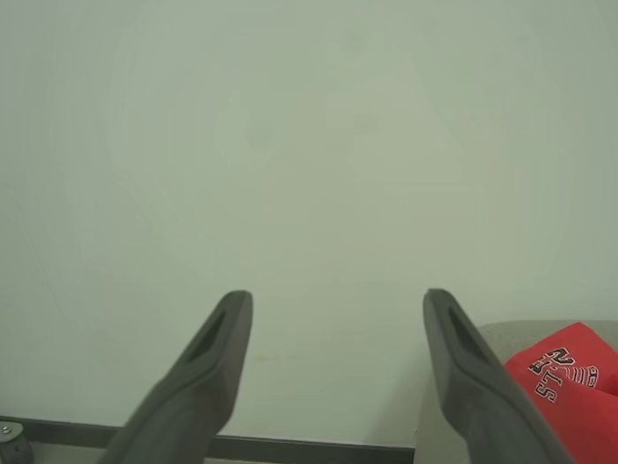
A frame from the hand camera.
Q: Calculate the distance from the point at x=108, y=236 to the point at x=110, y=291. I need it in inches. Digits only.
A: 3.4
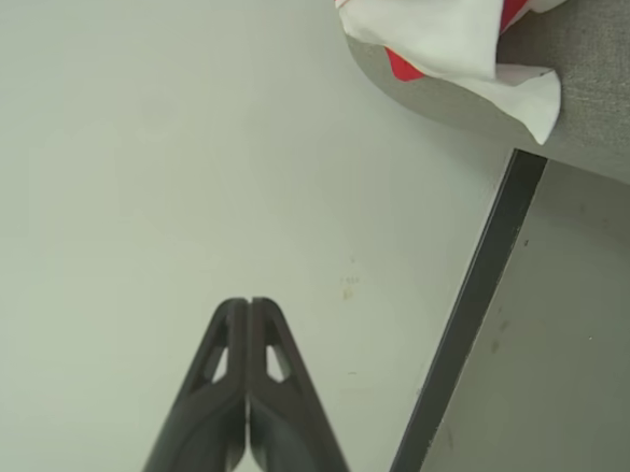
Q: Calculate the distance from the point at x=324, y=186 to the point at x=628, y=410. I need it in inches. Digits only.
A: 15.1
